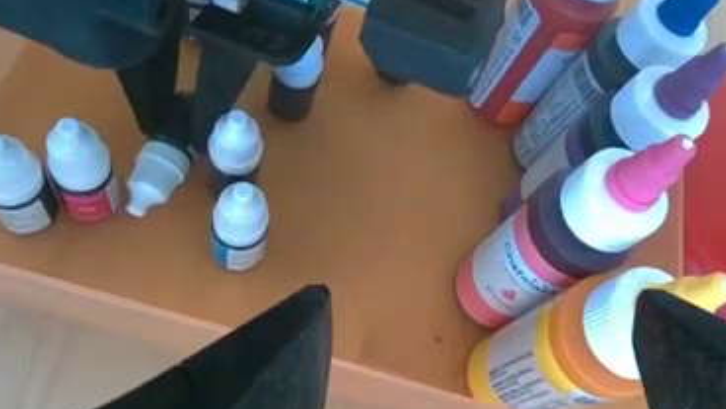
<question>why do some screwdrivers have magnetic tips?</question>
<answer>so they can hold onto steel screws while you line them up.</answer>
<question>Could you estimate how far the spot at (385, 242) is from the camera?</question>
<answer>Roughly 25.5 centimeters.</answer>
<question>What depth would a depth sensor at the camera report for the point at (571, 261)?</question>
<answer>Roughly 18.5 centimeters.</answer>
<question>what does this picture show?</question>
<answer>it shows a gripper's view of small and large bottles of colorful liquid standing in an orange-brown tray.</answer>
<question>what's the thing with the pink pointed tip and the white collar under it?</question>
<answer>a bottle of food coloring, by the look of it</answer>
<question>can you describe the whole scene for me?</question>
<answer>a shallow orange-brown tray or box holds a bunch of bottles, with small white-capped ones on the left and bigger ones with colorful tips on the right. dark gripper parts reach in from the top, and two black fingers show at the bottom and right edges. one of the small bottles on the left is tipped over.</answer>
